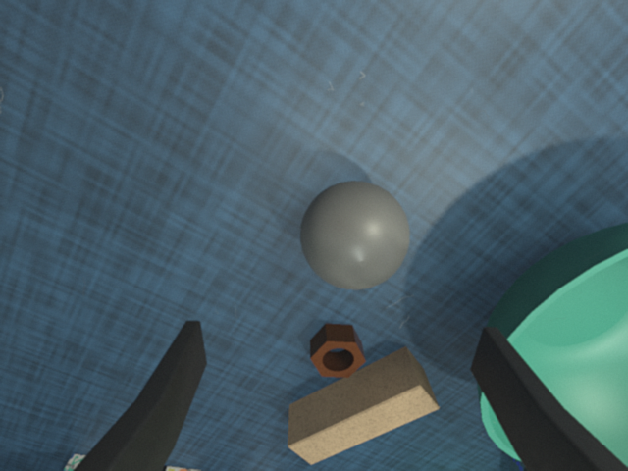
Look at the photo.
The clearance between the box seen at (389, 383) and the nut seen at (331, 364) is 0.5 inches.
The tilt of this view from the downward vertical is 27 degrees.
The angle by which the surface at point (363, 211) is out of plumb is 40 degrees.
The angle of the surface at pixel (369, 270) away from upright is 79 degrees.
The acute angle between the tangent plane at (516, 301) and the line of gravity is 24 degrees.
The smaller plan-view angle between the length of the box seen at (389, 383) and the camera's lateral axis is 35 degrees.
